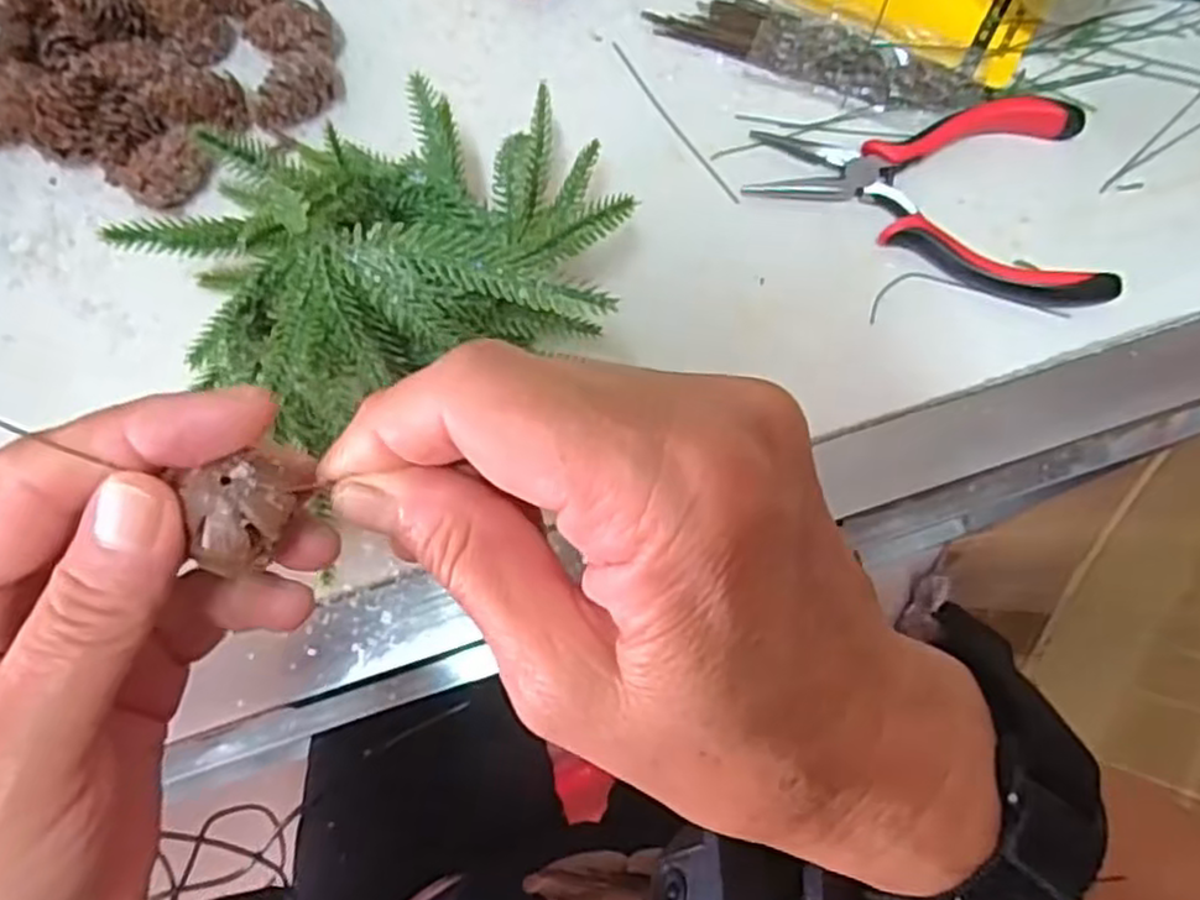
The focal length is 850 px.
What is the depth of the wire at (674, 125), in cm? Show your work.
Edge pixels: (610, 44), (737, 203)
Real span parallel to the image plane ~ 8.2 cm
Apparent span = sqrt((737 - 610)**2 + (203 - 44)**2) = 203 px
Distance from the camera = focal length * real span / apparent span = 850 * 8.2 / 203 = 34.3 cm
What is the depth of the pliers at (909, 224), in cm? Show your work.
Edge pixels: (766, 146), (1076, 105)
Real span parallel to the image plane ~ 12.0 cm
Apparent span = sqrt((1076 - 766)**2 + (146 - 105)**2) = 313 px
Distance from the camera = focal length * real span / apparent span = 850 * 12.0 / 313 = 32.6 cm
